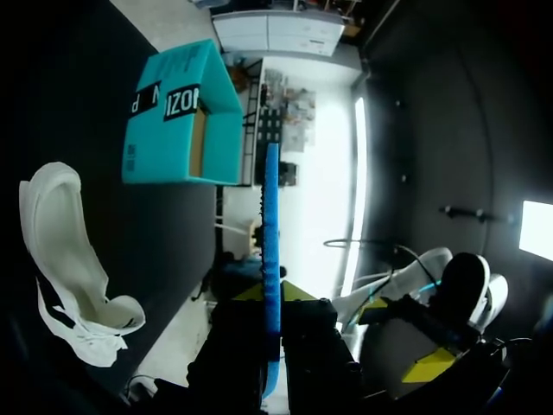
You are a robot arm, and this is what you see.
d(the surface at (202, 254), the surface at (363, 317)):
28 in
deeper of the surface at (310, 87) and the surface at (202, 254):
the surface at (310, 87)
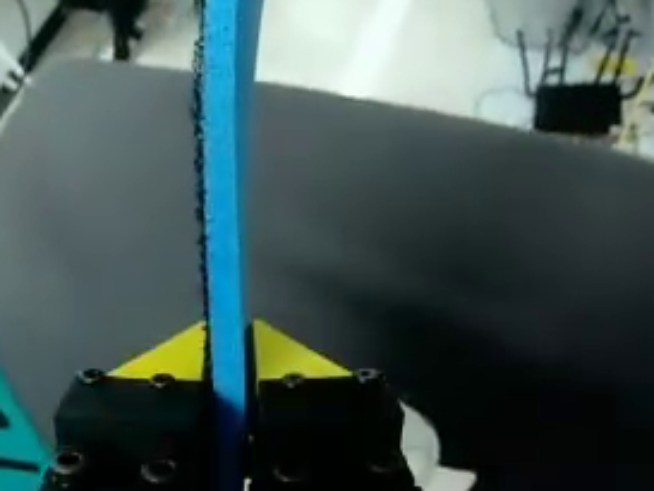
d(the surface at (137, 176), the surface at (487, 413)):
15 in
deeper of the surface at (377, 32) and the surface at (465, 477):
the surface at (377, 32)
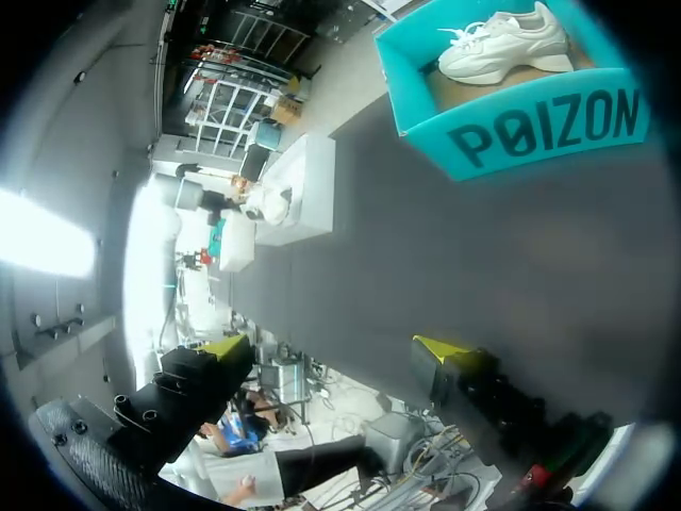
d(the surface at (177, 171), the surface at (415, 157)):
202 in
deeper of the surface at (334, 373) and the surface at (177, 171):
the surface at (177, 171)
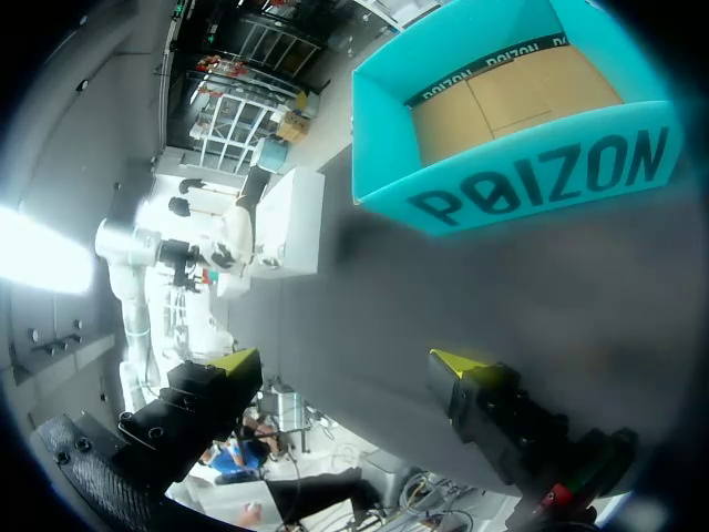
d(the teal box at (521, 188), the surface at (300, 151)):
130 in
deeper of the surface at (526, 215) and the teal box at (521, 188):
the surface at (526, 215)
